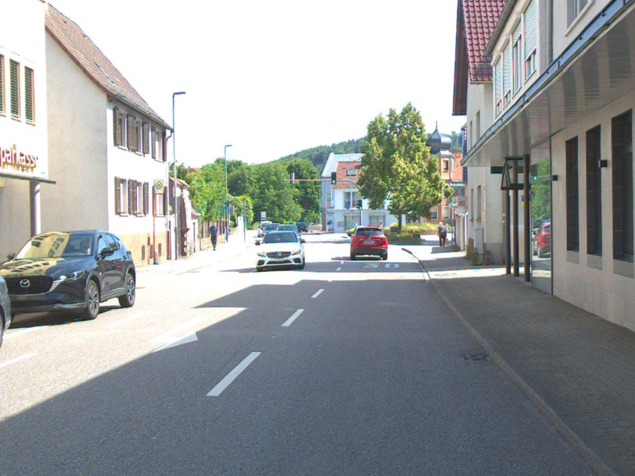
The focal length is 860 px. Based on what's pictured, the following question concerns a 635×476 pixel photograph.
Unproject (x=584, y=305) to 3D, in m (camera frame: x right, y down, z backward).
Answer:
(4.64, 1.13, -14.69)

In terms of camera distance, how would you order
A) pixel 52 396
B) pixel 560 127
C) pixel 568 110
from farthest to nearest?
pixel 560 127 > pixel 568 110 > pixel 52 396

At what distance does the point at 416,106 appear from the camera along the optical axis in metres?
74.5

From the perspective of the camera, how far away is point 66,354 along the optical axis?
1136 centimetres

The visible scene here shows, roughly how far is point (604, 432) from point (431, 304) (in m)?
12.5

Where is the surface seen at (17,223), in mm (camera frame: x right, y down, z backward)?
(-11292, -523, -33585)

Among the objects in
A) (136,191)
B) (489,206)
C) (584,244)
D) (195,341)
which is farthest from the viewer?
(136,191)

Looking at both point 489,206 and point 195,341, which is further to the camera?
point 489,206

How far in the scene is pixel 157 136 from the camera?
4368cm

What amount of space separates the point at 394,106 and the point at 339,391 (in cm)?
6751

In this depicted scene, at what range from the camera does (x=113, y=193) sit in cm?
3411

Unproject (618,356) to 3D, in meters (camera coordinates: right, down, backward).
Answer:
(3.30, 1.24, -9.24)

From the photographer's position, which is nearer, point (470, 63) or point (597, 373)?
point (597, 373)

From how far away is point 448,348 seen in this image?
11287mm

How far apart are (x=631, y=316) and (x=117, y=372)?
6.85 metres

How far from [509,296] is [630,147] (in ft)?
20.1

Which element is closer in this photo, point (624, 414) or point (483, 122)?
point (624, 414)

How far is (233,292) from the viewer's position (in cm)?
2217

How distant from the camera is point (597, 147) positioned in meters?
14.2

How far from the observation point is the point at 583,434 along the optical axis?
6.19 m

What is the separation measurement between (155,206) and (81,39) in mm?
8270

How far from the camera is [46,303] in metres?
15.9

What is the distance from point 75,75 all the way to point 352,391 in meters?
28.4
